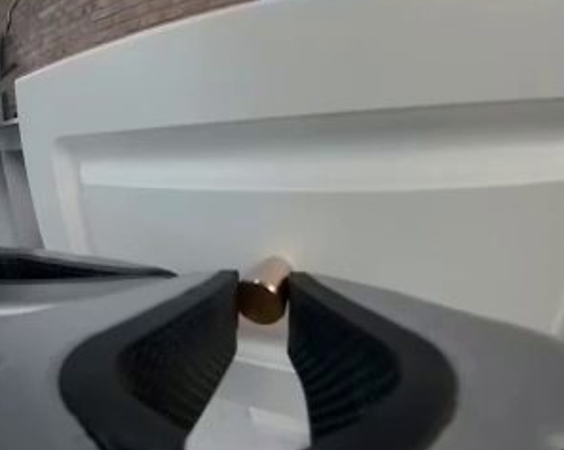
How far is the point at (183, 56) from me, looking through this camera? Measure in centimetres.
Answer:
9.6 cm
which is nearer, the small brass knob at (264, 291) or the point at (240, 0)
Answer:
the small brass knob at (264, 291)
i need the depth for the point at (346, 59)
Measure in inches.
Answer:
3.4 in
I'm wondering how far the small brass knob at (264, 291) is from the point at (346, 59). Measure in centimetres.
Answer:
9.0 cm
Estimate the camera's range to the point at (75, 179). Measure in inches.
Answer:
5.8 in
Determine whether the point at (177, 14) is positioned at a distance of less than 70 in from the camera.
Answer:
yes
